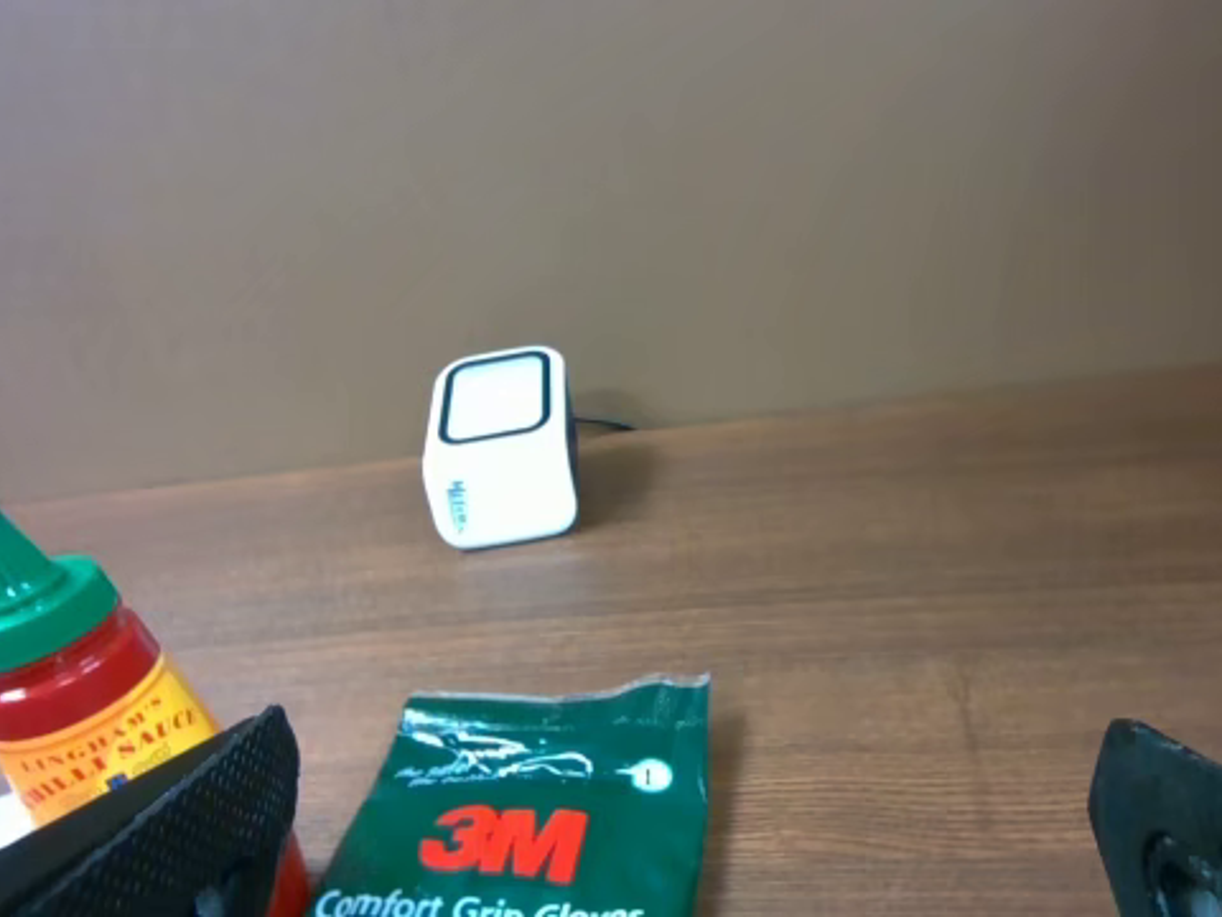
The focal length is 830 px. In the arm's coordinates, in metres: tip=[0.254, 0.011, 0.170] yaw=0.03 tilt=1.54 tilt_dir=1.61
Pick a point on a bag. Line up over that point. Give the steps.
Bag: pixel (535, 806)
Where the gripper would land: below the picture
Offset right in the picture ≈ -0.085 m
Offset up in the picture ≈ 0.148 m
Picture right, in the arm's axes = (cos(yaw), sin(yaw)) = (cos(0.03), sin(0.03)) = (1.000, 0.030)
Picture up, in the arm's axes = (-sin(yaw), cos(yaw)) = (-0.030, 1.000)
Move = offset right · picture right + offset up · picture up = -0.085 · (1.000, 0.030) + 0.148 · (-0.030, 1.000) = (-0.089, 0.145) m
New position = tip + move = (0.254, 0.011) + (-0.089, 0.145) = (0.165, 0.156) m
Length of the move = √((-0.089)² + 0.145²) = 0.170 m
Lined up before the move (within 0.02 m)? 0.170 ≥ 0.02, so no
